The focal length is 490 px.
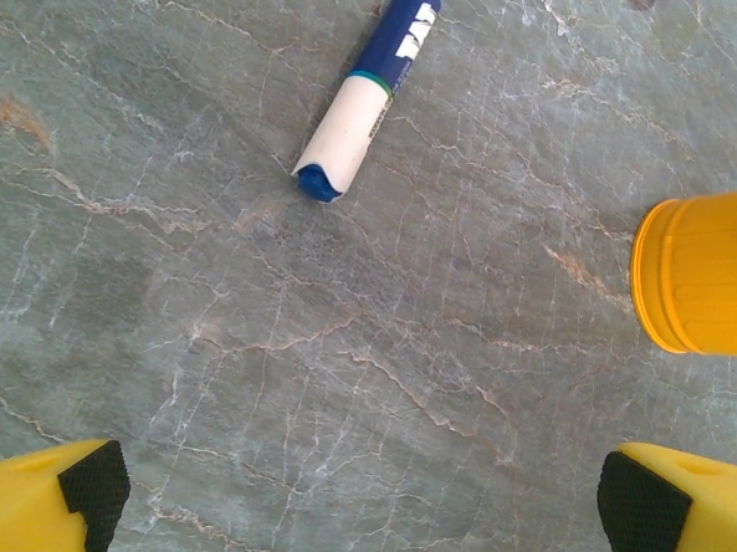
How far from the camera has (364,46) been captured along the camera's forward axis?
0.196m

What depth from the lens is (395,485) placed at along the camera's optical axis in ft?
0.641

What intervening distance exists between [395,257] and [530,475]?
12.6cm

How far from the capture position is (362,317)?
191 mm

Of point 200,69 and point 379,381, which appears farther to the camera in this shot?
point 379,381

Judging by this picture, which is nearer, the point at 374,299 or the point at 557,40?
the point at 374,299

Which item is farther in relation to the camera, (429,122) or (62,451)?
(429,122)

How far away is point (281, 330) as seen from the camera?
0.174 meters

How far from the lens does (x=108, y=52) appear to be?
0.492 ft

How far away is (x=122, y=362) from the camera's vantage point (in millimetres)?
148

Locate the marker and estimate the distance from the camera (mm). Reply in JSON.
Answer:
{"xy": [363, 102], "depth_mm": 173}

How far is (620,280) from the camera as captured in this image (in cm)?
27.2

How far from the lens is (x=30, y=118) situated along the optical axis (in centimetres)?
13.9

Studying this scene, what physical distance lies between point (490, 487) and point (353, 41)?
0.200 metres

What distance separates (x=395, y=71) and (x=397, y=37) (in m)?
0.013

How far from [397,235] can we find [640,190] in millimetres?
170

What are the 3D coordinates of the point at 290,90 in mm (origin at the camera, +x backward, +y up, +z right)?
(-179, 68, -29)

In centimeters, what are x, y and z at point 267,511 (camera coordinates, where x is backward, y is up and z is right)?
(-16.9, -8.3, -3.5)
